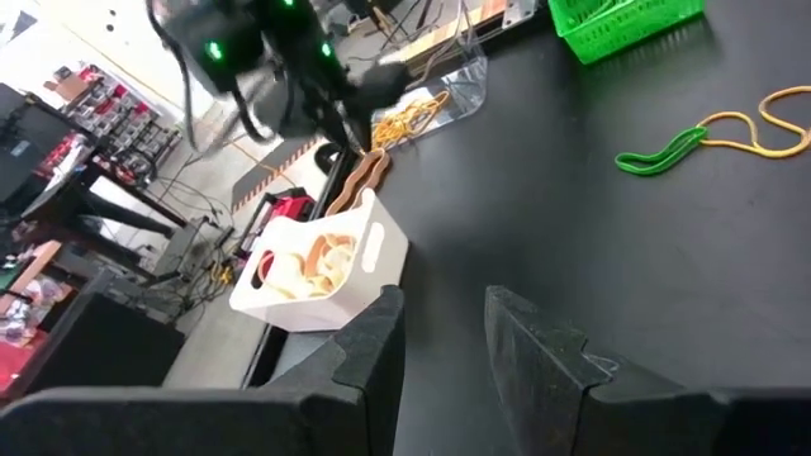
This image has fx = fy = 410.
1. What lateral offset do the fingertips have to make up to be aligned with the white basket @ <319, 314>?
4.2 in left
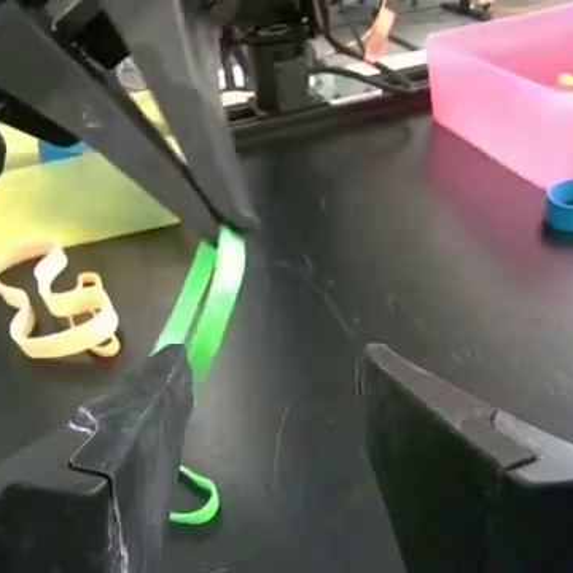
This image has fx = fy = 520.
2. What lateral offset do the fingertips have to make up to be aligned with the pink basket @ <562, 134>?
7.2 in right
